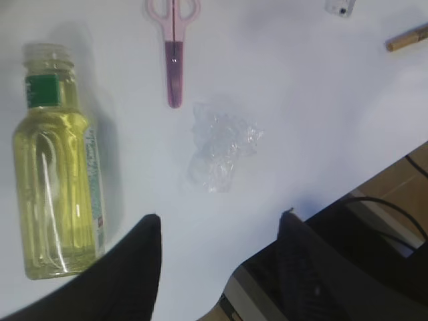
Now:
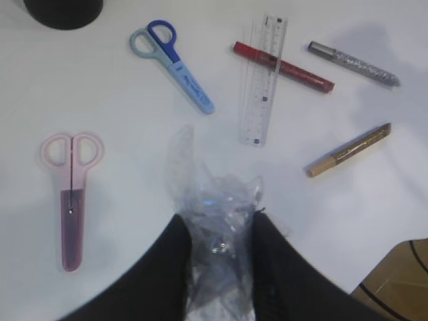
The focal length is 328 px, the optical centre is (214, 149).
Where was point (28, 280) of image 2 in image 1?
[143, 111]
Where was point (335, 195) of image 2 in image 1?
[409, 71]
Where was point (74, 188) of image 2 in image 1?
[176, 40]
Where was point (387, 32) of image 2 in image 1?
out of view
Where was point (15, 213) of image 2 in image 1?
[129, 57]
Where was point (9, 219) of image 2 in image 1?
[125, 61]
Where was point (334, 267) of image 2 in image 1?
[392, 133]
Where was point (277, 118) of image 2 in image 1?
out of view
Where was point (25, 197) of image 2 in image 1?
[137, 44]
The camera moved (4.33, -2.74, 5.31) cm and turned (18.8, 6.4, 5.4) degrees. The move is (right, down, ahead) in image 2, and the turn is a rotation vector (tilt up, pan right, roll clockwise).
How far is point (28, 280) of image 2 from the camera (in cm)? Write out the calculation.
Match in image 1: (143, 111)
Lens distortion: small
Without the rotation = (143, 111) rotated by (-18.8, -6.4, -5.4) degrees = (103, 229)
Disparity in x = 103 − 28 = 75 px
Pixels from centre = 103 − 214 = -111 px
Depth = (focal length × move right − pixels from centre × move ahead) / disparity = (328 × 4.33 − (-111) × 5.31) / 75 = (1420.24 − (-589.41)) / 75 = 2009.65 / 75 = 26.8 cm
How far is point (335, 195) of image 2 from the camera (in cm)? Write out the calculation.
Match in image 1: (409, 71)
Lens distortion: small
Without the rotation = (409, 71) rotated by (-18.8, -6.4, -5.4) degrees = (355, 167)
Disparity in y = 167 − 195 = -28 px
Pixels from centre = 167 − 149 = 18 px
Depth = (focal length × move down − pixels from centre × move ahead) / disparity = (328 × (-2.74) − 18 × 5.31) / (-28) = (-898.72 − 95.58) / (-28) = -994.3 / (-28) = 35.5 cm
